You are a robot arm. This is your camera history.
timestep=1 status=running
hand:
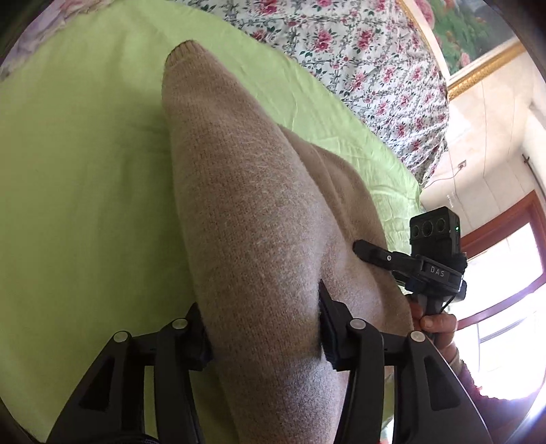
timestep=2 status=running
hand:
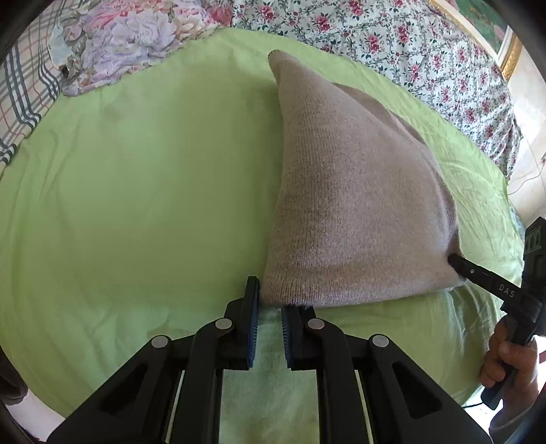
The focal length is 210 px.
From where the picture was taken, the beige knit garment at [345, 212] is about 114 millimetres away.
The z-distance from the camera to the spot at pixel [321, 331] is 71 millimetres.
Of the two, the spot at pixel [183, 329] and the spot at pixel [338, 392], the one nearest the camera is the spot at pixel [338, 392].
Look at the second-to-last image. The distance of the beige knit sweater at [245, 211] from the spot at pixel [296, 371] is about 72 millimetres.
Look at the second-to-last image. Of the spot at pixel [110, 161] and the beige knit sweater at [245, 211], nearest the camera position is the beige knit sweater at [245, 211].
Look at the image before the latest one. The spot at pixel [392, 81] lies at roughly 395 millimetres from the camera.
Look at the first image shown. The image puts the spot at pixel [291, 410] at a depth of 69 millimetres.
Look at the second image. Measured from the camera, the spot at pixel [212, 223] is 137 millimetres away.
